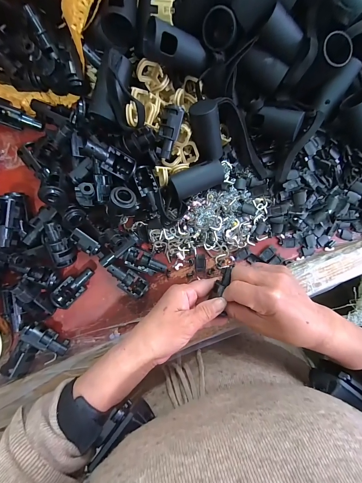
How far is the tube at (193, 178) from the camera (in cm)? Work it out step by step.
Endpoints: (175, 188), (223, 167)
Physical size ~ 6.1 cm
Size in pixels = sqrt((223 - 175)**2 + (188 - 167)**2) = 52 px
Focal length ~ 220 px
Distance from the camera = focal length * physical size / size in pixels = 220 * 6.1 / 52 = 25.8 cm
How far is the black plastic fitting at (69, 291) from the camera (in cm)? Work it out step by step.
Endpoints: (90, 269), (54, 305)
Physical size ~ 6.1 cm
Size in pixels = sqrt((90 - 54)**2 + (305 - 269)**2) = 51 px
Distance from the camera = focal length * physical size / size in pixels = 220 * 6.1 / 51 = 26.3 cm
